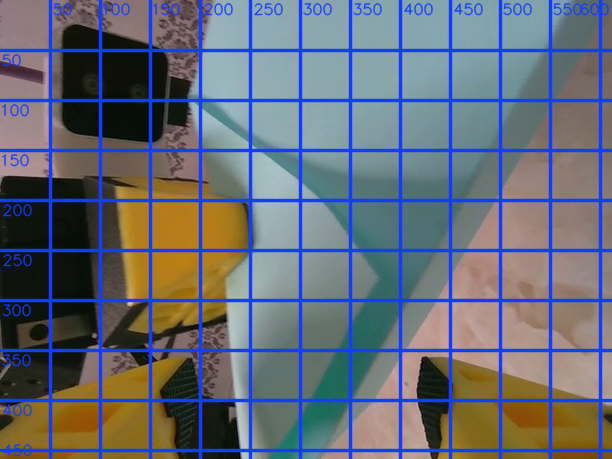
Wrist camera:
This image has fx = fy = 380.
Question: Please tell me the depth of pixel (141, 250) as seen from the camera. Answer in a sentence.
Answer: It's roughly 10.1 centimeters from the lens.

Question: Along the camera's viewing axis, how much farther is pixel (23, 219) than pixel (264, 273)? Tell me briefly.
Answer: Around 3.0 centimeters deeper.

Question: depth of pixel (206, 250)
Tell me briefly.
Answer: Roughly 10.1 centimeters from the viewpoint.

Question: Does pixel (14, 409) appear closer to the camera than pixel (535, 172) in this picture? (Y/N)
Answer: Y

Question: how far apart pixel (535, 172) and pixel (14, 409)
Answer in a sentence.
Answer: It comes to 23.2 centimeters.

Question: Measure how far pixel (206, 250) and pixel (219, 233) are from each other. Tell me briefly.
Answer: Around 0.6 centimeters.

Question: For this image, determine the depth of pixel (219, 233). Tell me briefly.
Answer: Around 10.1 centimeters.

